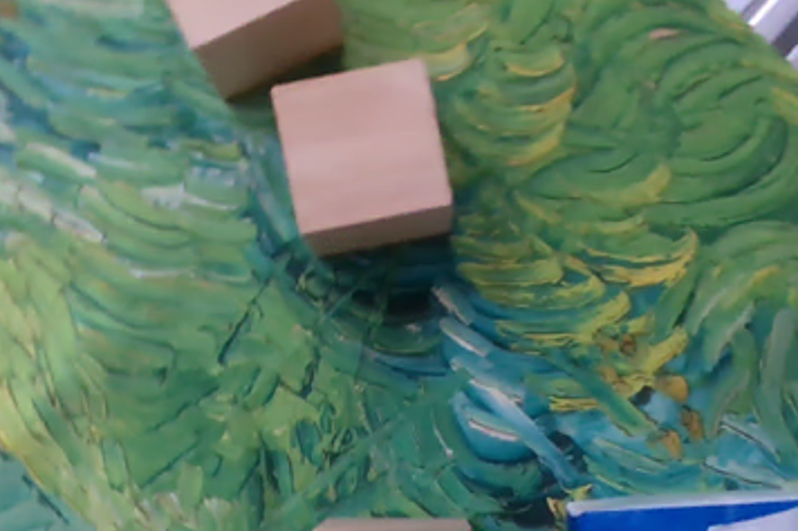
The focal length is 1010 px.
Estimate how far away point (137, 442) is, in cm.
44.0
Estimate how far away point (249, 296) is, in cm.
44.3
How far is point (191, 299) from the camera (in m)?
0.444
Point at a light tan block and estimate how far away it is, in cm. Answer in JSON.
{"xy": [357, 126], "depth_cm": 39.0}
